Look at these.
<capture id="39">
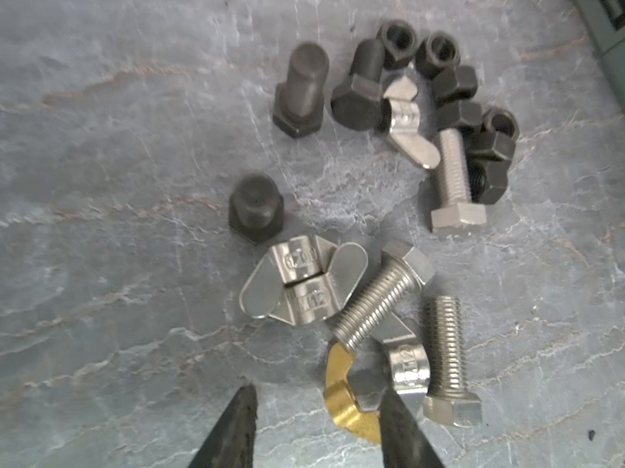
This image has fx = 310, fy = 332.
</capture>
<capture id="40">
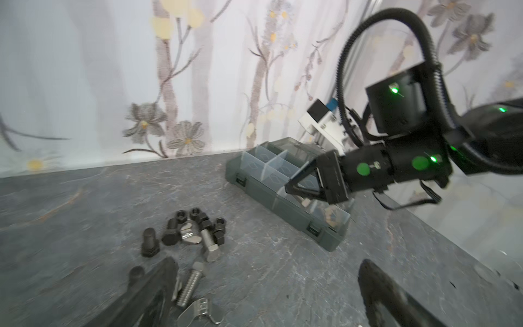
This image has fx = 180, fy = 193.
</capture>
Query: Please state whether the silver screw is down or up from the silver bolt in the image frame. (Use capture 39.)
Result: up
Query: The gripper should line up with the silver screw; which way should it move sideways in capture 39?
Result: right
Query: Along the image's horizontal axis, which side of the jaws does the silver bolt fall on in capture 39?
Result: right
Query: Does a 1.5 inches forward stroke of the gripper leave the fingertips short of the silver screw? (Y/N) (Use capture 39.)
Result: Y
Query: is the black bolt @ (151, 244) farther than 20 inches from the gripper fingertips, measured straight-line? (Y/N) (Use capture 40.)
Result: N
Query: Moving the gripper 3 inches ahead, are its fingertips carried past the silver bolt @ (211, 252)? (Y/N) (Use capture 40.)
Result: N
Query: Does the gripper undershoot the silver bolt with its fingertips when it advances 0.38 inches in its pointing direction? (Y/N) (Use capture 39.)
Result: Y
